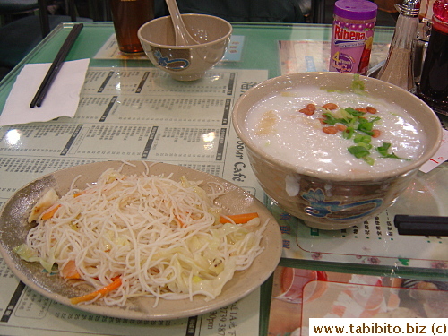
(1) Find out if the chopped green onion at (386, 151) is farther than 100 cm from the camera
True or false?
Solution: False.
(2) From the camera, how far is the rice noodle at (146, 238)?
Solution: 54.0 cm.
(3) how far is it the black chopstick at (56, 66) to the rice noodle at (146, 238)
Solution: 42.5 cm.
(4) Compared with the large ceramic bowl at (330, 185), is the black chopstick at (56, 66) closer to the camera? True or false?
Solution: False.
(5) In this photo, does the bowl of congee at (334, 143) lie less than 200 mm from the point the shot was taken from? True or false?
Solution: False.
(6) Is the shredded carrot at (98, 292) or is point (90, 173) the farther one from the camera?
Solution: Point (90, 173).
